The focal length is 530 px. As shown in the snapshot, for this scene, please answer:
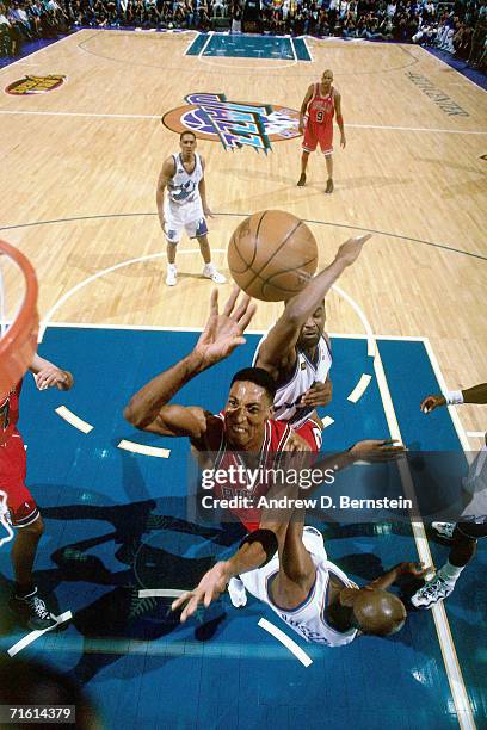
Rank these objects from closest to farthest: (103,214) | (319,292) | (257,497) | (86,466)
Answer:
(319,292) < (257,497) < (86,466) < (103,214)

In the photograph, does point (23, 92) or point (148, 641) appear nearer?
point (148, 641)

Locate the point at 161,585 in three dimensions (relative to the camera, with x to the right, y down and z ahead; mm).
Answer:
(-564, 1519, 3670)

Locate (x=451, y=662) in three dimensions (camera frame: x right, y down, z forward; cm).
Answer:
(132, 189, 338)

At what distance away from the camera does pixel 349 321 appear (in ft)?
20.9

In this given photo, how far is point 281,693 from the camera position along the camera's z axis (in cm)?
322

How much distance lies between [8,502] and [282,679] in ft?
6.47

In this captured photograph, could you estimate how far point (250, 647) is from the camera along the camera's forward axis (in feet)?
11.1

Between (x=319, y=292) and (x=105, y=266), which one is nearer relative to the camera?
(x=319, y=292)

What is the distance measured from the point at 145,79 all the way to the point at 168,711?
16.8m

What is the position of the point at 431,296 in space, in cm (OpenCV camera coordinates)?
(245, -89, 694)

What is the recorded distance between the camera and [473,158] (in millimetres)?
11258

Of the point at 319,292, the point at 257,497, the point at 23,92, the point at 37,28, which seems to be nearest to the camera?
the point at 319,292

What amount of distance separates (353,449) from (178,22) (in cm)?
2563

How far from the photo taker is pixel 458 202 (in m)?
9.44

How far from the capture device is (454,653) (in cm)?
342

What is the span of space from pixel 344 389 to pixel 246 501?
7.72 ft

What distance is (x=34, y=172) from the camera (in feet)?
32.1

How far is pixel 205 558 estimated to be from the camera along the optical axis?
3.83m

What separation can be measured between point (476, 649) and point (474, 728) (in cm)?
47

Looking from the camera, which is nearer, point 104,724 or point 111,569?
point 104,724

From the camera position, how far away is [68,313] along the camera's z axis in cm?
627

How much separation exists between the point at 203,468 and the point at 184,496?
88cm
